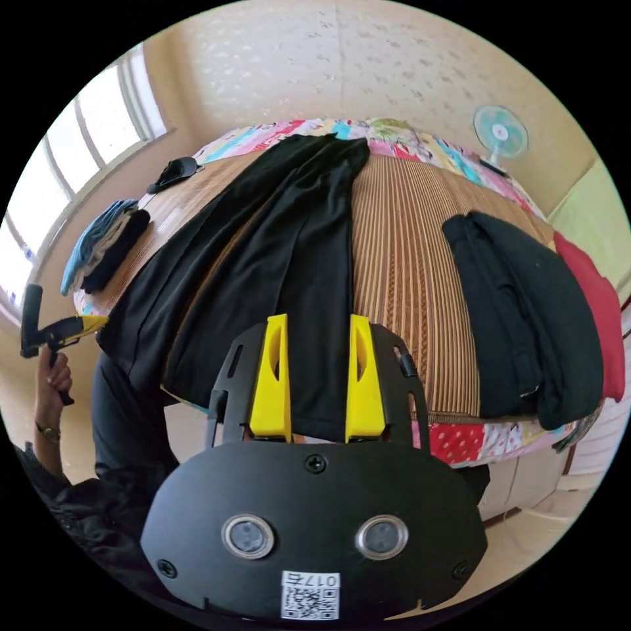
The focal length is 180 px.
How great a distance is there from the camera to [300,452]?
46 mm

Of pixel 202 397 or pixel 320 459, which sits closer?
pixel 320 459

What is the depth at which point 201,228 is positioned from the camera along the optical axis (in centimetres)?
34.6

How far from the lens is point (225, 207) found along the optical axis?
366 millimetres

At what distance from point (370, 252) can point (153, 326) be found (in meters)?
0.42

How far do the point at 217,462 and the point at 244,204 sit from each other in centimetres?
48.6

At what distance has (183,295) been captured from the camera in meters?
0.28

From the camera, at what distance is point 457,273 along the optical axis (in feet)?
0.96

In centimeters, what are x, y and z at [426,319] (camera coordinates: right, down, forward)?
(17.4, -0.3, 25.6)

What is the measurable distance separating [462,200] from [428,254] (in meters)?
0.38

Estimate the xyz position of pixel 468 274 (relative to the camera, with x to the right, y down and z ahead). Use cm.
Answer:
(27.6, -8.3, 25.5)

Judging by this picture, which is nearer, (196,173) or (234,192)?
(234,192)

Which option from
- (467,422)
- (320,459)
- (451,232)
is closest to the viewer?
(320,459)

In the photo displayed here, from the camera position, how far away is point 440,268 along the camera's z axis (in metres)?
0.29

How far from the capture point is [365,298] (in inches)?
10.95

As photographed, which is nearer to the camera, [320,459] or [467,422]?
[320,459]

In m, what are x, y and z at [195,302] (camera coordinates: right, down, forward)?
(-0.207, -0.032, 0.277)

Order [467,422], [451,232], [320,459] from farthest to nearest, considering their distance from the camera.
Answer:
[451,232] > [467,422] > [320,459]

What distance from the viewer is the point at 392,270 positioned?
296mm

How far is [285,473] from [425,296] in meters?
0.31

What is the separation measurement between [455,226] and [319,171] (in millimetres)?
376

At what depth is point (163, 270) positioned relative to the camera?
12.14 inches

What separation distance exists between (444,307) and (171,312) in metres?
0.47
